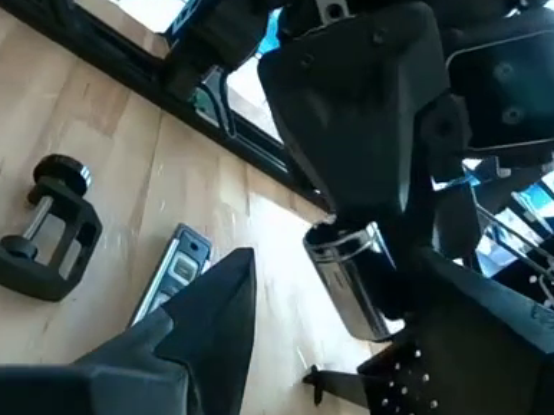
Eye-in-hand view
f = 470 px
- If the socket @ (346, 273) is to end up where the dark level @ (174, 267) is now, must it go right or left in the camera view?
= left
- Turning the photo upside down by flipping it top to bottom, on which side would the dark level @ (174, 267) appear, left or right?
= left
